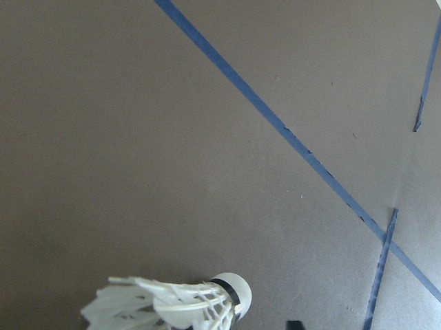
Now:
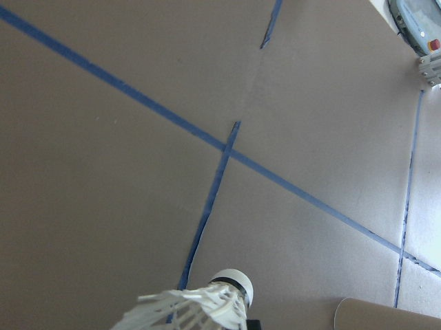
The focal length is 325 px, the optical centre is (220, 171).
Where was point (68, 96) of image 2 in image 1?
[265, 162]
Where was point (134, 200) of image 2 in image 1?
[310, 294]
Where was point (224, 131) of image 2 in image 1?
[385, 218]
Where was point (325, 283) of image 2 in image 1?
out of view
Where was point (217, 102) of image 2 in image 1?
[380, 185]
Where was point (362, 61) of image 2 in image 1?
out of view
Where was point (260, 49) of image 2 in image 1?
[413, 132]
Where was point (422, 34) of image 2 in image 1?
out of view
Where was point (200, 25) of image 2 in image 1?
[371, 100]
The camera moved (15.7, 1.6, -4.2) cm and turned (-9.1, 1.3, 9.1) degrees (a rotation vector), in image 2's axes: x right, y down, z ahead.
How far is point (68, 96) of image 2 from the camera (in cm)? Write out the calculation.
Same point in image 1: (265, 162)
Lens distortion: small
Corrected for the turn = (265, 162) rotated by (9.1, -1.3, -9.1) degrees = (252, 103)
Disparity in x = 252 - 68 = 184 px
Pixels from centre = 252 - 220 = 32 px
Depth = (focal length * move right - pixels from centre * move ahead) / disparity = (325 * 15.7 - 32 * (-4.2)) / 184 = (5102.5 - (-134.4)) / 184 = 5236.9 / 184 = 28.5 cm
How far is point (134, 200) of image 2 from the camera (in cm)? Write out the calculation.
Same point in image 1: (310, 294)
Lens distortion: small
Corrected for the turn = (310, 294) rotated by (9.1, -1.3, -9.1) degrees = (312, 223)
Disparity in x = 312 - 134 = 178 px
Pixels from centre = 312 - 220 = 92 px
Depth = (focal length * move right - pixels from centre * move ahead) / disparity = (325 * 15.7 - 92 * (-4.2)) / 178 = (5102.5 - (-386.4)) / 178 = 5488.9 / 178 = 30.8 cm
